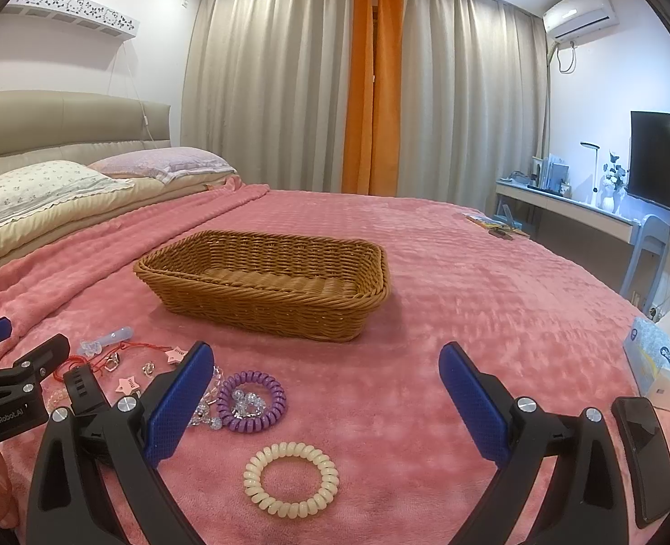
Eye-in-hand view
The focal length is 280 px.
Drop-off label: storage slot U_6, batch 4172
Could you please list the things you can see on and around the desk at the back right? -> There is a slim lamp, a white vase with flowers, a dark screen and a light blue chair.
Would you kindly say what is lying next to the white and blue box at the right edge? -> A dark phone is lying next to the white and blue box.
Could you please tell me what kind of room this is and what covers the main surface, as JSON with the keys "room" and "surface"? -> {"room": "bedroom", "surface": "pink plush blanket on a bed"}
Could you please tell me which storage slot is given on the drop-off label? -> The storage slot given is U_6.
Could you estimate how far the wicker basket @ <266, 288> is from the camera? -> 241 millimeters
